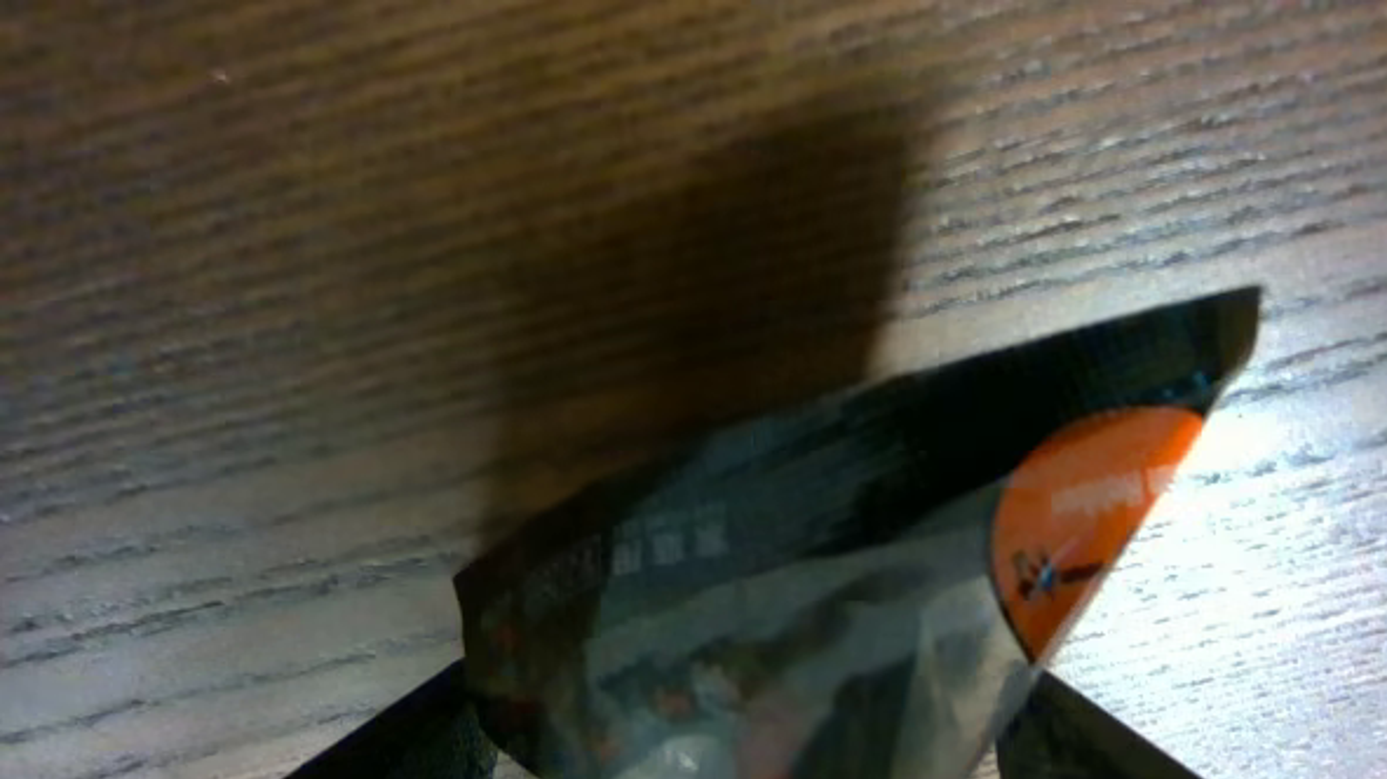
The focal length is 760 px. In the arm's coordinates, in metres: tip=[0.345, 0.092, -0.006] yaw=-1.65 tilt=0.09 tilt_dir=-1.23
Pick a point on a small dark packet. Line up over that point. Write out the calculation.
Small dark packet: at (763, 625)
Going straight down, the gripper lands at: (742, 699)
Gap right in the picture ≈ 0.001 m
Gap up in the picture ≈ 0.021 m
Picture right, in the arm's axes = (cos(yaw), sin(yaw)) = (cos(-1.65), sin(-1.65)) = (-0.079, -0.997)
Picture up, in the arm's axes = (-sin(yaw), cos(yaw)) = (0.997, -0.079)
Move = gap right × picture right + gap up × picture up = 0.001 × (-0.079, -0.997) + 0.021 × (0.997, -0.079) = (0.021, -0.003) m
New position = tip + move = (0.345, 0.092) + (0.021, -0.003) = (0.366, 0.089) m
Distance to move = √(0.021² + (-0.003)²) = 0.021 m
Lined up before moving (within 0.02 m)? 0.021 ≥ 0.02, so no
